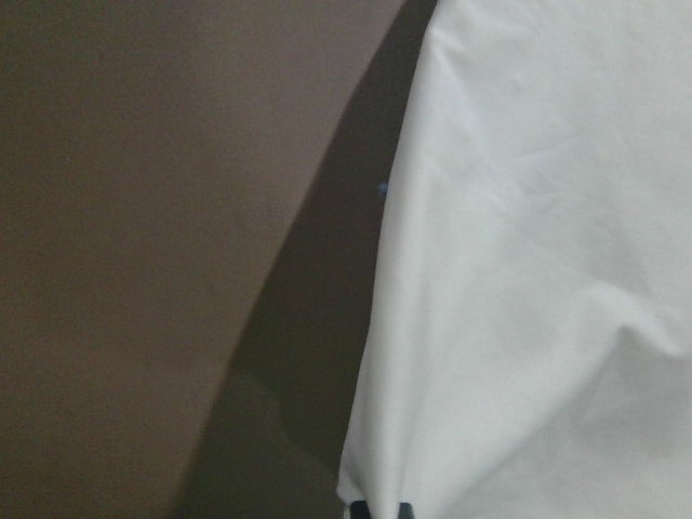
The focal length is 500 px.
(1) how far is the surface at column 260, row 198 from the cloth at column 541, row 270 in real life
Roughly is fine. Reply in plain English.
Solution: The cloth at column 541, row 270 and the surface at column 260, row 198 sit about 5 in from each other.
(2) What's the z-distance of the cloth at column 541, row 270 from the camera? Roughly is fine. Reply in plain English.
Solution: The cloth at column 541, row 270 appears at a camera distance of 9 in.
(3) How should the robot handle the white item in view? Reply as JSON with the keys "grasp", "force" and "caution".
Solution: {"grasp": "pinch an edge or a raised fold", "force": "gentle but firm enough that it doesn't slip", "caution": "move slowly so it doesn't snag or bunch up"}
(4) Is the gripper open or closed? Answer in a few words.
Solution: Slightly open, as far as visible.
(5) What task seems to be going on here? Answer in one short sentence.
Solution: The robot seems to be handling a white cloth, perhaps to fold or move it.
